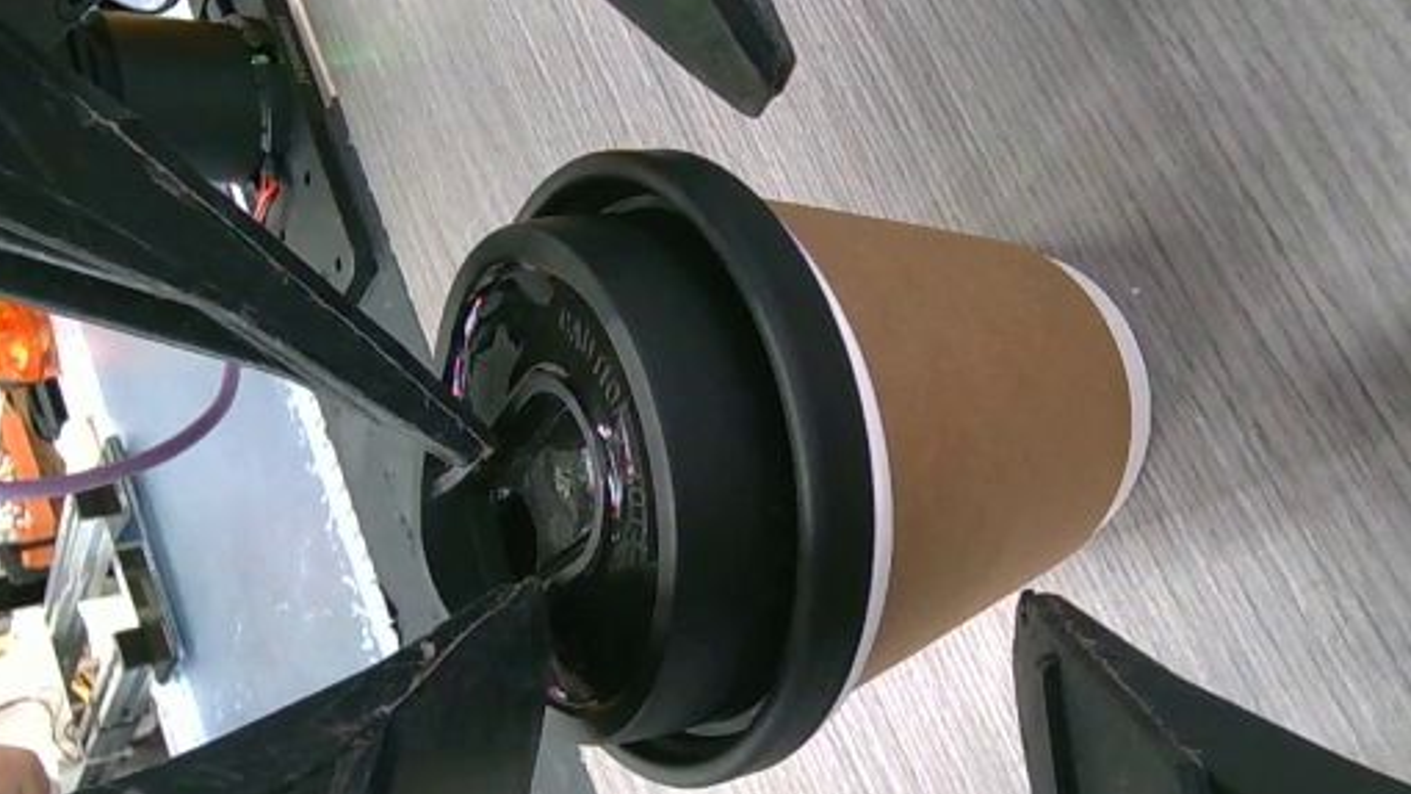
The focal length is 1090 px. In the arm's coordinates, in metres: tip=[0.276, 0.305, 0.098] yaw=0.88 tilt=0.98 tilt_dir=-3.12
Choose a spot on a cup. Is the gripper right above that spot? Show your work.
Cup: pixel (800, 435)
Going straight down, the gripper lands at: (780, 613)
Offset right in the picture ≈ 0.017 m
Offset up in the picture ≈ 0.028 m
Picture right, in the arm's axes = (cos(yaw), sin(yaw)) = (cos(0.88), sin(0.88)) = (0.637, 0.771)
Picture up, in the arm's axes = (-sin(yaw), cos(yaw)) = (-0.771, 0.637)
Move = offset right × picture right + offset up × picture up = 0.017 × (0.637, 0.771) + 0.028 × (-0.771, 0.637) = (-0.011, 0.031) m
New position = tip + move = (0.276, 0.305) + (-0.011, 0.031) = (0.265, 0.336) m
Distance to move = √((-0.011)² + 0.031²) = 0.033 m
Lined up (within 0.02 m)? 0.033 ≥ 0.02, so no
